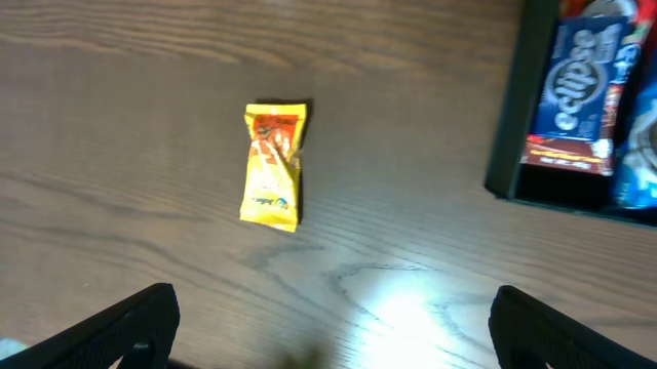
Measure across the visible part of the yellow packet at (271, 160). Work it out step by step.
True size: about 12.3 cm
Edge pixels: (267, 224), (276, 104)
Apparent size = sqrt((276 - 267)^2 + (224 - 104)^2) = 120 px
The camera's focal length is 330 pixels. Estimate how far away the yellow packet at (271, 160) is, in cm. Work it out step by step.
Depth = focal length * true size / apparent size = 330 * 12.3 / 120 = 33.8 cm
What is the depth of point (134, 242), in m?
0.424
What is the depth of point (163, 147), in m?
0.394
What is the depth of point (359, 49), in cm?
32.0
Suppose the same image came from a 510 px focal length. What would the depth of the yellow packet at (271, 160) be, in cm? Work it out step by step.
Depth = focal length * true size / apparent size = 510 * 12.3 / 120 = 52.3 cm
